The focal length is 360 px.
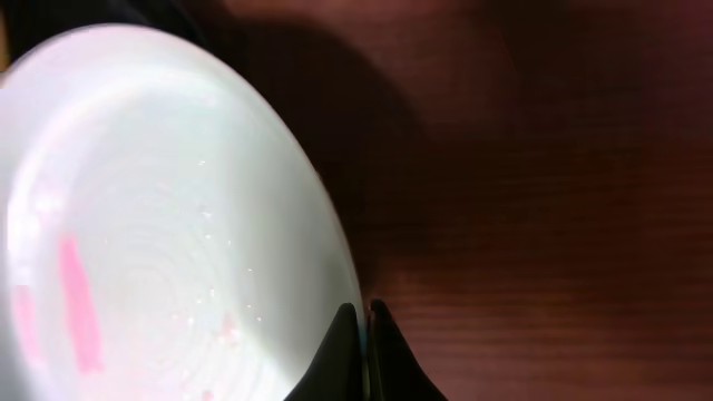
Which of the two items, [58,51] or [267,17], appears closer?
[58,51]

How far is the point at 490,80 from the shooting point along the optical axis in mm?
144

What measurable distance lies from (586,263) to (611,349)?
33 mm

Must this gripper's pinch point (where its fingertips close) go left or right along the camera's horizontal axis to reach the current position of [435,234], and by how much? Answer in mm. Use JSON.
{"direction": "right", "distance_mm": 33}

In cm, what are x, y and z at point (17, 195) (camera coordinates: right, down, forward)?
(-13.6, -0.1, 14.5)

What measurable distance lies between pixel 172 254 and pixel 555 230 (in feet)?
0.48

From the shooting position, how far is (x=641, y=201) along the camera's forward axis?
136 millimetres

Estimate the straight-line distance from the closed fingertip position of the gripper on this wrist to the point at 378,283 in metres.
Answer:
0.05

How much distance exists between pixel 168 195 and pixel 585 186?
0.16 m

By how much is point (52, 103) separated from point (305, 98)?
9.6cm

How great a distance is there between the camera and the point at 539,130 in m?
0.14

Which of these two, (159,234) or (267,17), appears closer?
(159,234)

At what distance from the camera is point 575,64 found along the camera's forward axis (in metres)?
0.14

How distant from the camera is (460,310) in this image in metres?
0.14

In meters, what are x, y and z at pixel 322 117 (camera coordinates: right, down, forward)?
(-0.013, -0.034, 0.152)

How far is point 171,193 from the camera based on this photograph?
0.13 metres

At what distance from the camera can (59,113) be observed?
13.8 cm

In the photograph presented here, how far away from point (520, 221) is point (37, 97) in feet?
0.63

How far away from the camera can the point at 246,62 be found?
6.16 inches

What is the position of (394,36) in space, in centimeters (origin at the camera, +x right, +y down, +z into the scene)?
(1.7, -6.8, 15.0)

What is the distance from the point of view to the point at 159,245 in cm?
13.6

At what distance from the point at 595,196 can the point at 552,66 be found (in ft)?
0.18

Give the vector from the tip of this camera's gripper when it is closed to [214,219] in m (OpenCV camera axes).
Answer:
(-0.050, -0.027, 0.035)

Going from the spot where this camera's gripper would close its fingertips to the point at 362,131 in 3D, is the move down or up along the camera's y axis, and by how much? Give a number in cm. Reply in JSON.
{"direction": "up", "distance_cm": 6.3}
